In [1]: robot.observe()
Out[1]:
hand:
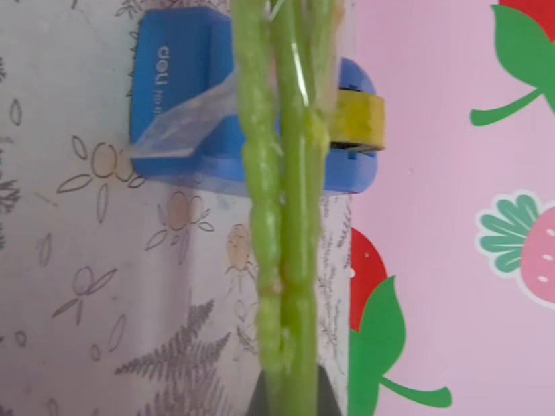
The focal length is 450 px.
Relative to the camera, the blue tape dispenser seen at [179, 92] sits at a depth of 5.2in.
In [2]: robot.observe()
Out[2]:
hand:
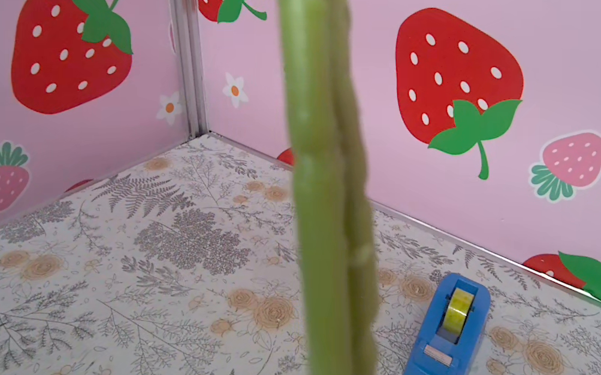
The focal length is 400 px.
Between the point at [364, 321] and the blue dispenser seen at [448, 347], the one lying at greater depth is the blue dispenser seen at [448, 347].
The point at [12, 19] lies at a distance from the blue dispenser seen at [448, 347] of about 25.5in.
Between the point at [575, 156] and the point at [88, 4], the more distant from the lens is the point at [88, 4].
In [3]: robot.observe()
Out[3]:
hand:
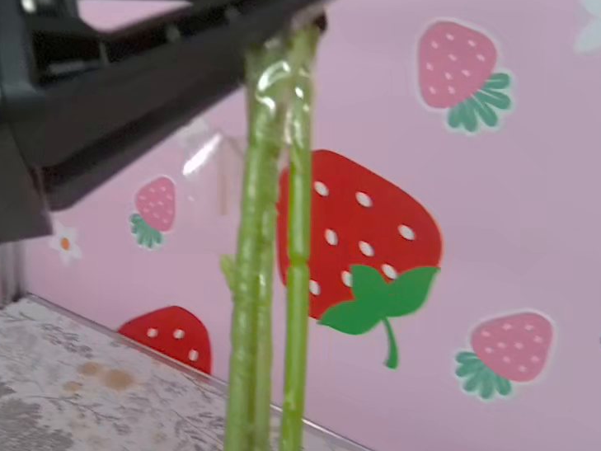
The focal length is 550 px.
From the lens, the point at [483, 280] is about 22.3in away.
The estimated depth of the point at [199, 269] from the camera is 26.7in.
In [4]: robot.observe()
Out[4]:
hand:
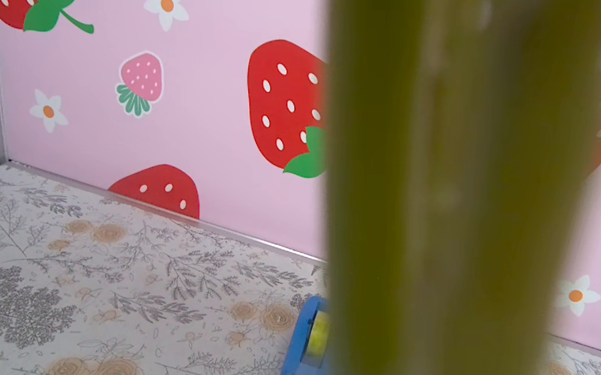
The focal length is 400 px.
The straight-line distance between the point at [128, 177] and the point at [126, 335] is 11.5in.
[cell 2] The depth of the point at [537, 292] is 18.8in.
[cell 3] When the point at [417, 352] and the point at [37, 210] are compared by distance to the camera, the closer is the point at [37, 210].
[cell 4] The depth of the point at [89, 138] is 27.1in.
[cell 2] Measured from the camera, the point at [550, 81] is 17.2in away.
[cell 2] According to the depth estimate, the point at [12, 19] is 22.1in from the camera.
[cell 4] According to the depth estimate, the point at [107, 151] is 27.1in from the camera.
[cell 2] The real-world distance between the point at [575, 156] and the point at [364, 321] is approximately 19.9in.
